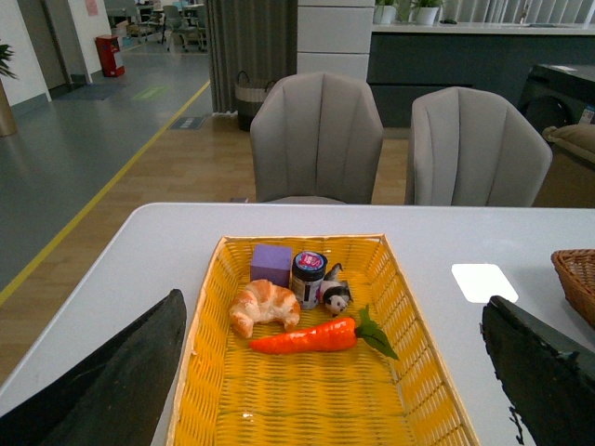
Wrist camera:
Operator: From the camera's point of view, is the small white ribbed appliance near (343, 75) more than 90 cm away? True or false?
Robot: The camera can't see the small white ribbed appliance from here.
